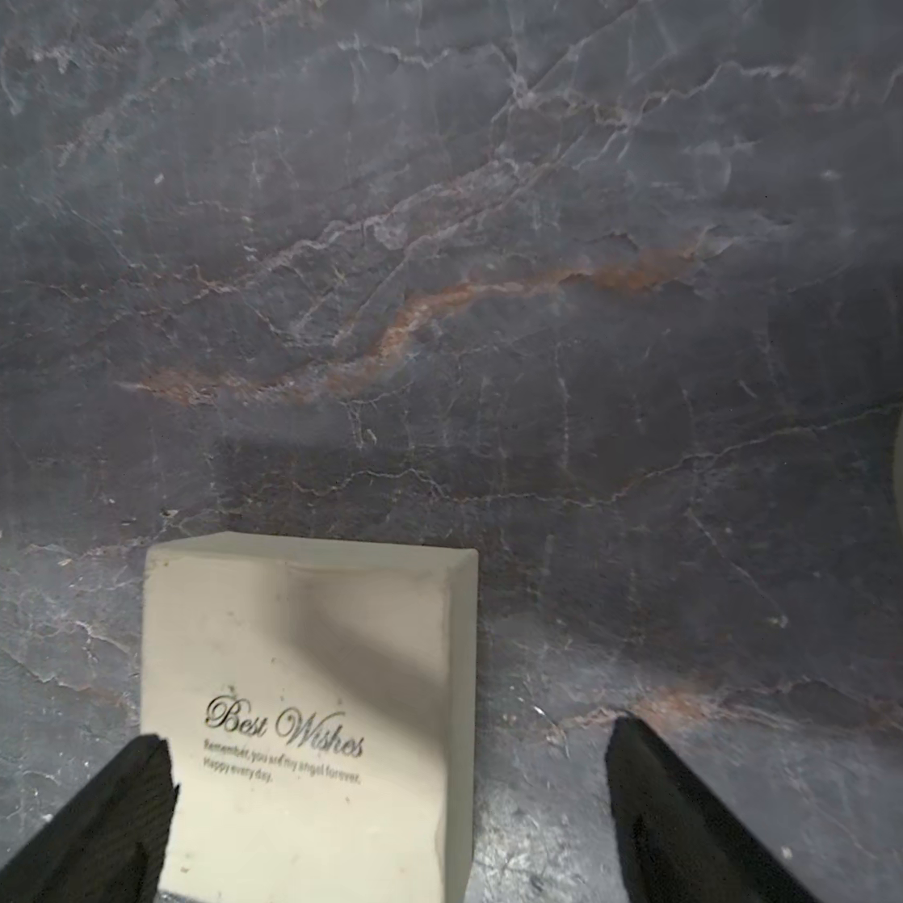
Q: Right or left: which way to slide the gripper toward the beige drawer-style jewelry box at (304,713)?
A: Left.
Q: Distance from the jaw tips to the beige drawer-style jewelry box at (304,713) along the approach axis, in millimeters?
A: 24 millimetres.
